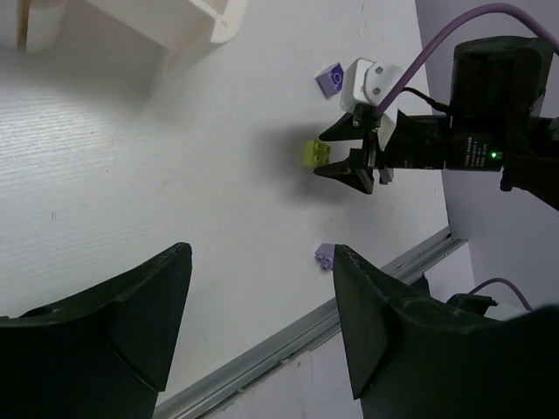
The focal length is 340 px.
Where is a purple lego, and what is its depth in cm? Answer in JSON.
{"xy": [325, 252], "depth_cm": 45.3}
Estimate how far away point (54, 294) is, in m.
0.280
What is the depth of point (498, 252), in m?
0.696
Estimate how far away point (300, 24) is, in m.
0.451
